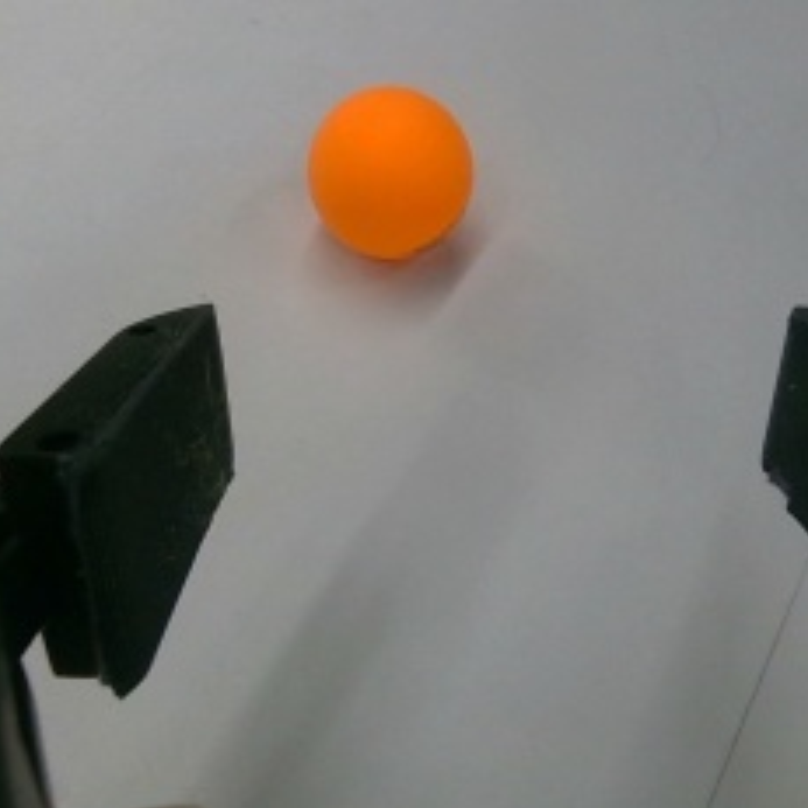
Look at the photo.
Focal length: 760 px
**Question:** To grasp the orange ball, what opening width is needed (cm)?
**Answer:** Roughly 3.7 centimetres.

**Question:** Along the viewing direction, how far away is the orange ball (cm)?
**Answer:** Roughly 17.0 centimetres.

